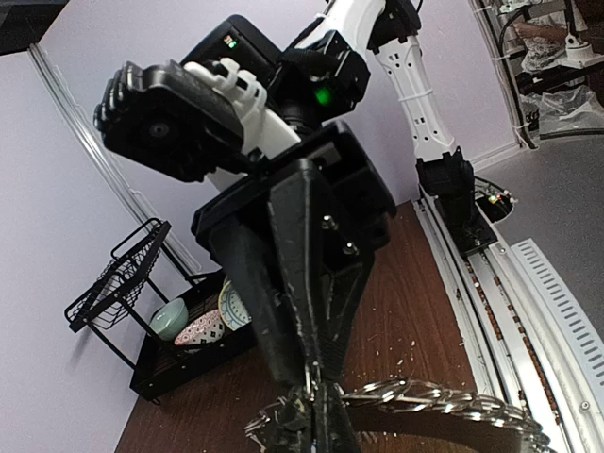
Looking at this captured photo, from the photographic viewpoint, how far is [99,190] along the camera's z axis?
757 mm

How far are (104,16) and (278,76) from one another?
2.552 ft

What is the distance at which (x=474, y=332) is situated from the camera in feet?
1.200

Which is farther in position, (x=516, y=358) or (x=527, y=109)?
(x=527, y=109)

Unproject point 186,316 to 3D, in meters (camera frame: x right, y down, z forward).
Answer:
(-0.287, 0.186, 0.675)

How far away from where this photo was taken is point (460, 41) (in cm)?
55.4

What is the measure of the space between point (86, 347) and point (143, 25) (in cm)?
76.8

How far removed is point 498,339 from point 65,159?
1.023 m

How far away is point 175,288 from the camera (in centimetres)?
89.1

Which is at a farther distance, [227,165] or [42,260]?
[42,260]

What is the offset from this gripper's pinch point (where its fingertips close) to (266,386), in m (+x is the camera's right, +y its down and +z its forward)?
(-0.074, 0.193, 0.380)

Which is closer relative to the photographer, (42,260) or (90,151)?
(42,260)

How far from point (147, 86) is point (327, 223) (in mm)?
87

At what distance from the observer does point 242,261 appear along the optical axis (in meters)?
0.132

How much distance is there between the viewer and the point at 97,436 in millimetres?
471

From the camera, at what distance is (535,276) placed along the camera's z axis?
365 mm

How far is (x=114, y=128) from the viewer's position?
89mm

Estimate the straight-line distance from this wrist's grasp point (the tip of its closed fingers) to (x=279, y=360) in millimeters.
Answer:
21

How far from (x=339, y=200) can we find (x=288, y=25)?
0.610m

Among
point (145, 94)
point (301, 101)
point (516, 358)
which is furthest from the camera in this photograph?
point (516, 358)

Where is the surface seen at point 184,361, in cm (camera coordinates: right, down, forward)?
(-23.2, 23.1, 51.9)

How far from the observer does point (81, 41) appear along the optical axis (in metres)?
0.597

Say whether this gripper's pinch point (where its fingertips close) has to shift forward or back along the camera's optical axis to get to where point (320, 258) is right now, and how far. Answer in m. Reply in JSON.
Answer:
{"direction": "forward", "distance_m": 0.026}

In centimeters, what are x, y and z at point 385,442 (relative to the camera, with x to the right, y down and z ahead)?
(8.6, 23.8, 30.7)

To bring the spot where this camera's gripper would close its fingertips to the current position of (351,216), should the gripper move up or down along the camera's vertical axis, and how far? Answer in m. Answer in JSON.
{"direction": "up", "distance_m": 0.061}

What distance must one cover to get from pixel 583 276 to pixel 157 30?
953 millimetres

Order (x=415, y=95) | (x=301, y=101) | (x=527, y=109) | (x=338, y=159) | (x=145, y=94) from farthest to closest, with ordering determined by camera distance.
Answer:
1. (x=527, y=109)
2. (x=415, y=95)
3. (x=301, y=101)
4. (x=338, y=159)
5. (x=145, y=94)
